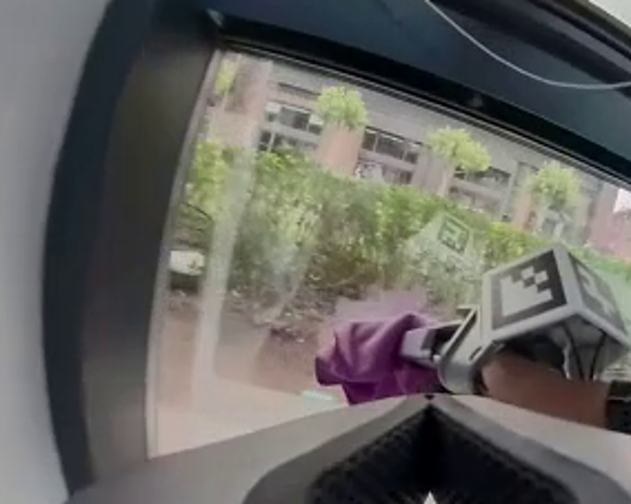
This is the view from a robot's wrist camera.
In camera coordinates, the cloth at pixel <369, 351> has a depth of 32.3 cm.
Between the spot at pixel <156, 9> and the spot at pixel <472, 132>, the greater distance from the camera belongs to the spot at pixel <472, 132>.
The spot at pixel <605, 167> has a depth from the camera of 25.8 cm.
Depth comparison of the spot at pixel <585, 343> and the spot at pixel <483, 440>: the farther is the spot at pixel <585, 343>.
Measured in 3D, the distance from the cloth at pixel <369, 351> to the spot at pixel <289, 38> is 29.0 cm.
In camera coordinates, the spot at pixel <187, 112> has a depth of 29.6 cm.
